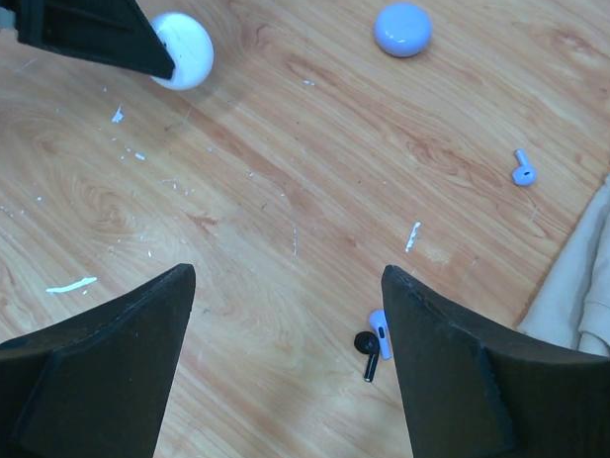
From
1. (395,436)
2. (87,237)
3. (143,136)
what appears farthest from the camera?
(143,136)

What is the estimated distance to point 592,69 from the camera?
1.154 ft

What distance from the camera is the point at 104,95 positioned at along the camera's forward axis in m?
0.312

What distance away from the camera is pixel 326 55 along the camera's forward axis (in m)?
0.337

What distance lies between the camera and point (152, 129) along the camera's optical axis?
0.306m

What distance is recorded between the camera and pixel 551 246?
299 millimetres

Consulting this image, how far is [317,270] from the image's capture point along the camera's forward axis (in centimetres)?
28.2

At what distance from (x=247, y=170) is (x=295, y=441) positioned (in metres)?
0.195

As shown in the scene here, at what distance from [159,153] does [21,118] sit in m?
0.116

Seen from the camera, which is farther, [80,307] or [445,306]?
[80,307]

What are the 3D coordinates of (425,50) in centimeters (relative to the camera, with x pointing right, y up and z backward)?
(11.0, 16.2, -34.6)

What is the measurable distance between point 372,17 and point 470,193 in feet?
0.615

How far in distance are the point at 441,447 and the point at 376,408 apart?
183mm

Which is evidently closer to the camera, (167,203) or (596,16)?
(167,203)

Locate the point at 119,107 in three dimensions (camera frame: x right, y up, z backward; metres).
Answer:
(-0.151, 0.099, -0.310)

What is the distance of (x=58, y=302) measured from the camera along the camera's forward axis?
0.866 ft

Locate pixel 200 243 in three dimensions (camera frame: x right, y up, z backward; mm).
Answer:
(-77, -11, -282)

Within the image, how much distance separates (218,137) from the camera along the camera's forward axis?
0.308 m

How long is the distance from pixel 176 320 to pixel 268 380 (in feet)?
0.484

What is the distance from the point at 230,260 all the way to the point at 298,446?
0.131m

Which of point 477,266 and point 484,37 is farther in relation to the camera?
point 484,37

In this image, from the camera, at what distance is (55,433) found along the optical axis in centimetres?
6.9

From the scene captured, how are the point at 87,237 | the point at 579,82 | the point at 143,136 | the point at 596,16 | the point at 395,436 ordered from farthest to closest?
the point at 596,16, the point at 579,82, the point at 143,136, the point at 87,237, the point at 395,436
